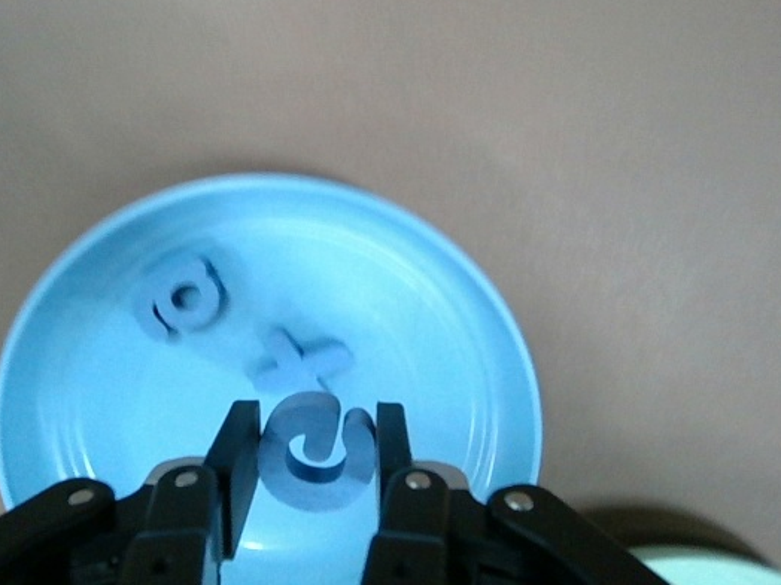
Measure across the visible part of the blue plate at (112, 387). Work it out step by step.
True size ≈ 17.8 cm
Opposite edges: (6, 343), (519, 333)
Size in pixels = √((519 − 6)² + (343 − 333)²) = 513 px
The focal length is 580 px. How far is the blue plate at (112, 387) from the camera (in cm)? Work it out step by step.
Depth = focal length × true size ÷ size in pixels = 580 × 17.8 ÷ 513 = 20.1 cm
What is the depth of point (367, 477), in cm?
14.3
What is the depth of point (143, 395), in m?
0.225
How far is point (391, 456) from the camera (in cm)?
13.0
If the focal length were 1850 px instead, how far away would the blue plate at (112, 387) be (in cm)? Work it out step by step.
Depth = focal length × true size ÷ size in pixels = 1850 × 17.8 ÷ 513 = 64.2 cm
